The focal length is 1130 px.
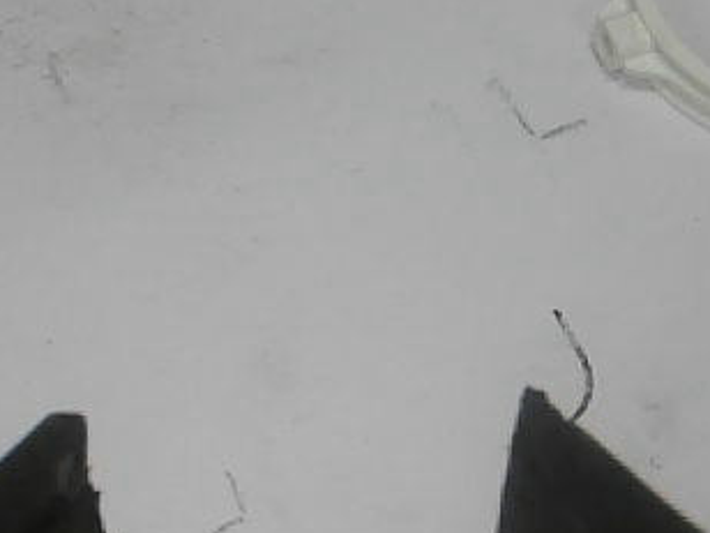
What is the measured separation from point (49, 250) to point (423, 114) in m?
0.13

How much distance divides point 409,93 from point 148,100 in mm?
88

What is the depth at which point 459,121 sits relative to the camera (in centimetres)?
37.5

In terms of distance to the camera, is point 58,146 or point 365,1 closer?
point 58,146

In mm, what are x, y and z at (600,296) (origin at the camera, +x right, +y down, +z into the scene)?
(75, 9, 351)

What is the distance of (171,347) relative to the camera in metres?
0.34

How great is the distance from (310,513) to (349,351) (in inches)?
1.95

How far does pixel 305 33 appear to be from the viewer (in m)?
0.39

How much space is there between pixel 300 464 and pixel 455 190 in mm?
102

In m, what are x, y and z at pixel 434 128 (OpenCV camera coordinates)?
(0.026, -0.046, 0.374)

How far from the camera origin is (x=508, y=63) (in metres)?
0.39

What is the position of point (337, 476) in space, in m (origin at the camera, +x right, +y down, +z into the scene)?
(-0.005, 0.060, 0.326)

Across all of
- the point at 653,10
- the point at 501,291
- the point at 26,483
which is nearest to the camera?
the point at 26,483

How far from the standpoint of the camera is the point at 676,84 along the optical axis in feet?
1.22

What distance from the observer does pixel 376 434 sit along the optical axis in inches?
13.05

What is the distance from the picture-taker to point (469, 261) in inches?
13.95

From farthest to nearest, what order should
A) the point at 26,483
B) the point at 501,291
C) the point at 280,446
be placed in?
the point at 501,291
the point at 280,446
the point at 26,483

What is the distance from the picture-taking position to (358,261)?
1.161 ft

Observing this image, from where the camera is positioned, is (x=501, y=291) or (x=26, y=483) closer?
(x=26, y=483)

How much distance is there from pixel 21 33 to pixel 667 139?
0.724 ft

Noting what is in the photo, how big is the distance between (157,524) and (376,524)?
0.202 feet

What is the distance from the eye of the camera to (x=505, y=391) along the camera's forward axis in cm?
33.8
